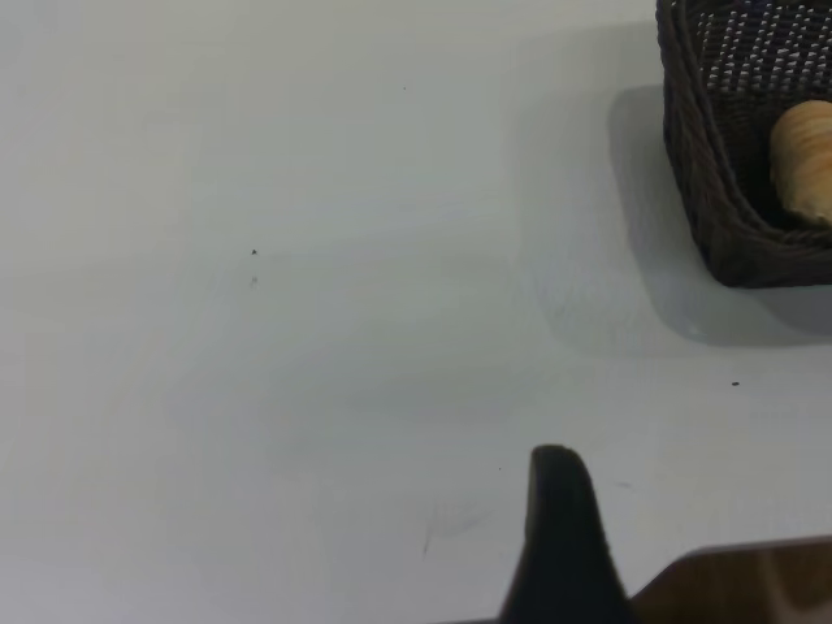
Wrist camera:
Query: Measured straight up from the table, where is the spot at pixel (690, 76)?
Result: Roughly 0.096 m.
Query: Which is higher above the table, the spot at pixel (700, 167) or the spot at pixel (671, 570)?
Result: The spot at pixel (700, 167).
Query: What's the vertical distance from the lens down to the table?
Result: Roughly 0.426 m.
